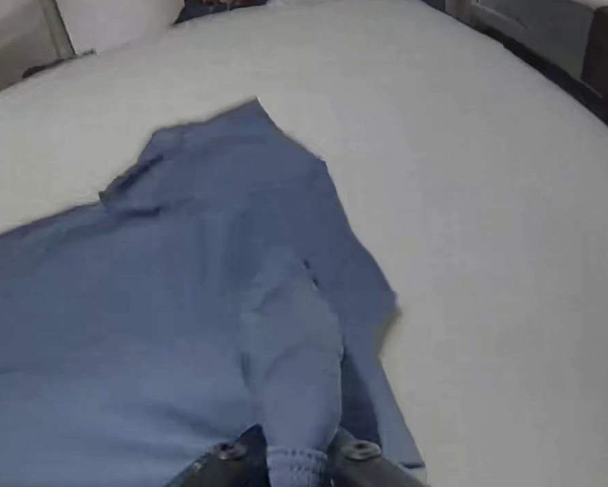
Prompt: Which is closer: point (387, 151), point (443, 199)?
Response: point (443, 199)

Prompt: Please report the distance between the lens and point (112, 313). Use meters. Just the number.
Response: 0.255

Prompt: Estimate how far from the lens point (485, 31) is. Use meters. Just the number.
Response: 2.226

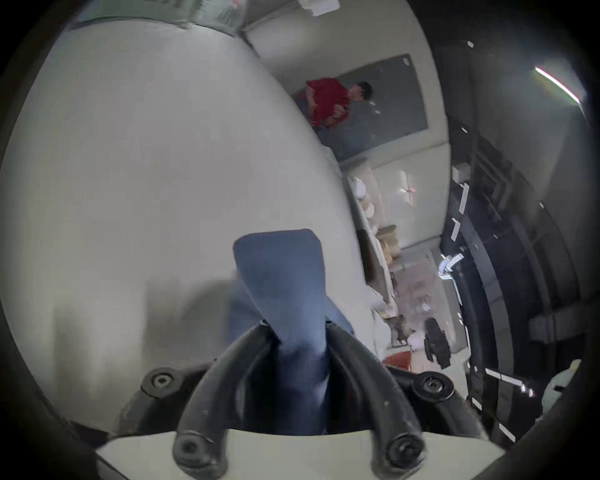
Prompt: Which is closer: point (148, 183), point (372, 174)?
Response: point (148, 183)

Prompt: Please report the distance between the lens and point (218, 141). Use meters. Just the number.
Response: 0.242

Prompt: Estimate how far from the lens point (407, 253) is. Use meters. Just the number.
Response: 5.633

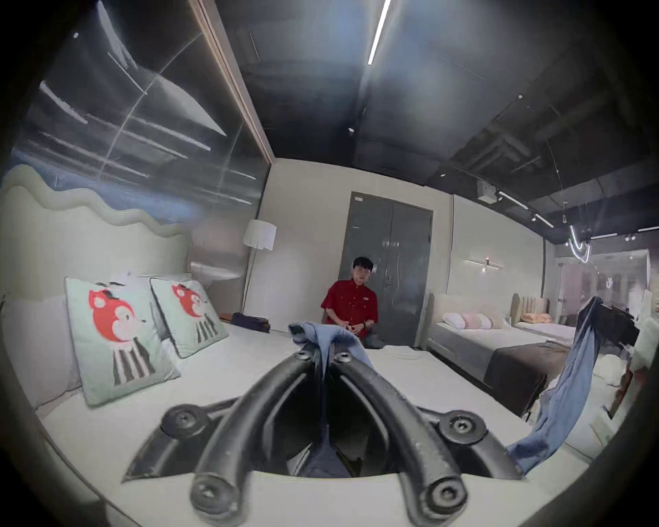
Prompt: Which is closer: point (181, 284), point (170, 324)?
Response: point (170, 324)

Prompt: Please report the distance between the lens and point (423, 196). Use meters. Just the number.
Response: 3.016

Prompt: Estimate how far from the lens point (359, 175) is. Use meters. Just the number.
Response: 2.988

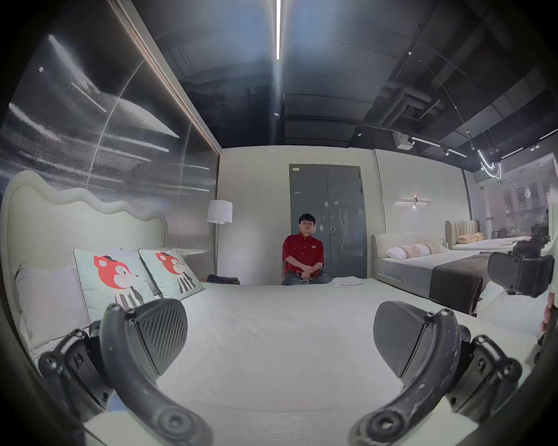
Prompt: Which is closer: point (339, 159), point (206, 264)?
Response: point (206, 264)

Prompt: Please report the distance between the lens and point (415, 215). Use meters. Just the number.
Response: 2.941

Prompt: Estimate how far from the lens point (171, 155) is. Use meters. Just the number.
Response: 1.623

